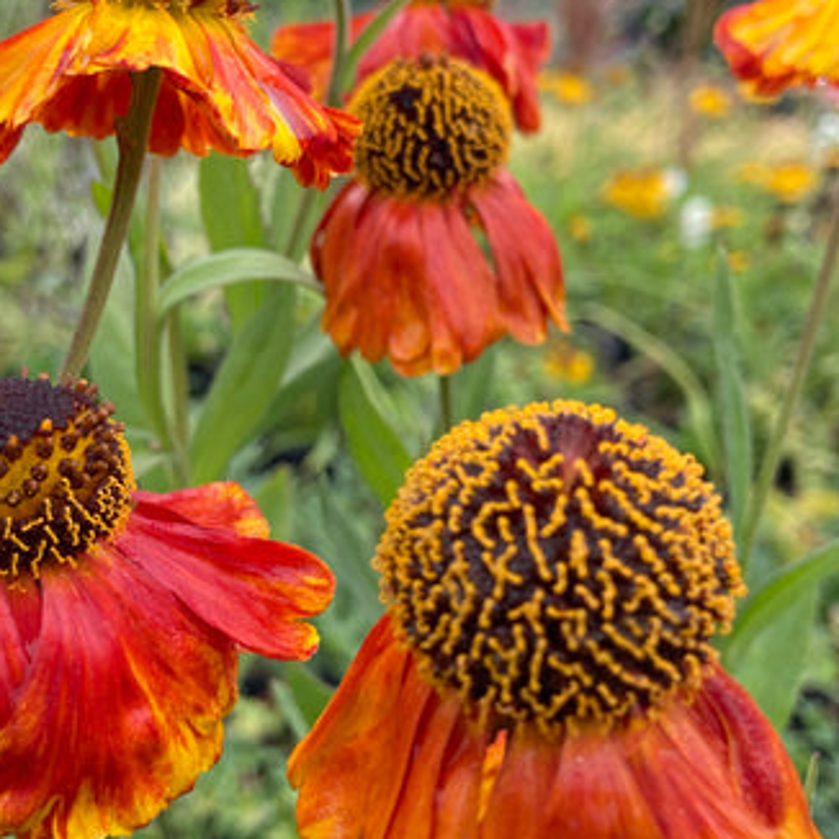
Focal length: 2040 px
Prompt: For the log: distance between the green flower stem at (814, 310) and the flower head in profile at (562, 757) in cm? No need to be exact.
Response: Approx. 8 cm

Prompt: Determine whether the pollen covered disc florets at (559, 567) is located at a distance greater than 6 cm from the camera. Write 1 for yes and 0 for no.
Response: 1

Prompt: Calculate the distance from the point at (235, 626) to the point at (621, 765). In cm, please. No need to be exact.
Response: Approx. 3 cm

